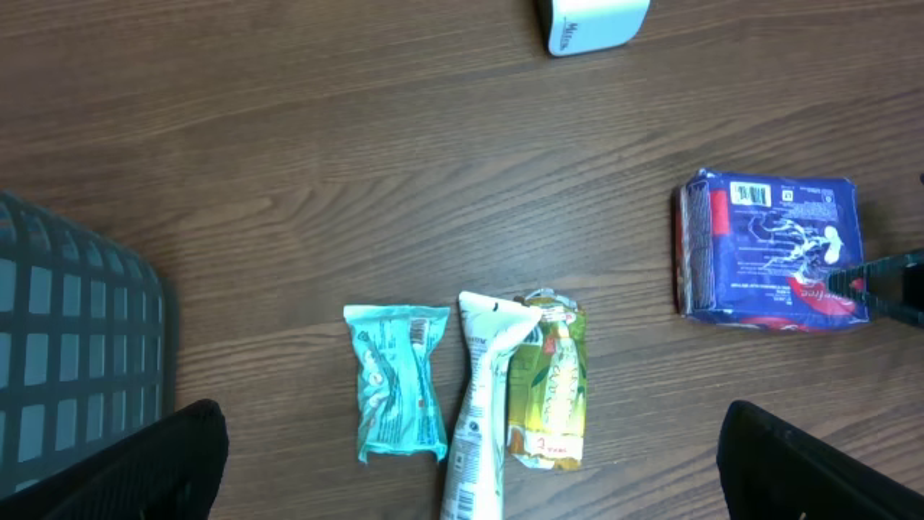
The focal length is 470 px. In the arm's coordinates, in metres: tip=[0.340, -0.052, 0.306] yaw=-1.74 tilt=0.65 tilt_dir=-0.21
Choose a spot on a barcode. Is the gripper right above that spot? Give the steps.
Barcode: at (748, 194)
Where the gripper would land: (450, 370)
Gap right in the image ≈ 0.238 m
Gap up in the image ≈ 0.141 m
Image right, in the arm's axes = (cos(yaw), sin(yaw)) = (cos(-1.74), sin(-1.74)) = (-0.168, -0.986)
Image up, in the arm's axes = (-sin(yaw), cos(yaw)) = (0.986, -0.168)
Move = gap right × image right + gap up × image up = 0.238 × (-0.168, -0.986) + 0.141 × (0.986, -0.168) = (0.099, -0.258) m
New position = tip + move = (0.340, -0.052) + (0.099, -0.258) = (0.439, -0.310) m
Distance to move = √(0.099² + (-0.258)²) = 0.276 m
Lined up (within 0.02 m)? 0.276 ≥ 0.02, so no
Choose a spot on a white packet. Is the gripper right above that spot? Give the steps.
White packet: at (498, 319)
Where the gripper would land: (450, 370)
Gap right in the image ≈ 0.037 m
Gap up in the image ≈ 0.041 m
Image right, in the arm's axes = (cos(yaw), sin(yaw)) = (cos(-1.74), sin(-1.74)) = (-0.168, -0.986)
Image up, in the arm's axes = (-sin(yaw), cos(yaw)) = (0.986, -0.168)
Move = gap right × image right + gap up × image up = 0.037 × (-0.168, -0.986) + 0.041 × (0.986, -0.168) = (0.034, -0.043) m
New position = tip + move = (0.340, -0.052) + (0.034, -0.043) = (0.374, -0.095) m
Distance to move = √(0.034² + (-0.043)²) = 0.055 m
Lined up (within 0.02 m)? 0.055 ≥ 0.02, so no
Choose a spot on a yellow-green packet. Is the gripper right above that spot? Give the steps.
Yellow-green packet: at (550, 358)
Where the gripper would land: (450, 370)
Gap right in the image ≈ 0.077 m
Gap up in the image ≈ 0.011 m
Image right, in the arm's axes = (cos(yaw), sin(yaw)) = (cos(-1.74), sin(-1.74)) = (-0.168, -0.986)
Image up, in the arm's axes = (-sin(yaw), cos(yaw)) = (0.986, -0.168)
Move = gap right × image right + gap up × image up = 0.077 × (-0.168, -0.986) + 0.011 × (0.986, -0.168) = (-0.002, -0.078) m
New position = tip + move = (0.340, -0.052) + (-0.002, -0.078) = (0.338, -0.130) m
Distance to move = √((-0.002)² + (-0.078)²) = 0.078 m
Lined up (within 0.02 m)? 0.078 ≥ 0.02, so no
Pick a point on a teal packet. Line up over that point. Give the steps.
Teal packet: at (396, 331)
Where the gripper would land: (450, 370)
Gap right in the image ≈ -0.045 m
Gap up in the image ≈ 0.032 m
Image right, in the arm's axes = (cos(yaw), sin(yaw)) = (cos(-1.74), sin(-1.74)) = (-0.168, -0.986)
Image up, in the arm's axes = (-sin(yaw), cos(yaw)) = (0.986, -0.168)
Move = gap right × image right + gap up × image up = -0.045 × (-0.168, -0.986) + 0.032 × (0.986, -0.168) = (0.039, 0.039) m
New position = tip + move = (0.340, -0.052) + (0.039, 0.039) = (0.379, -0.013) m
Distance to move = √(0.039² + 0.039²) = 0.055 m
Lined up to begin with (within 0.02 m)? 0.055 ≥ 0.02, so no
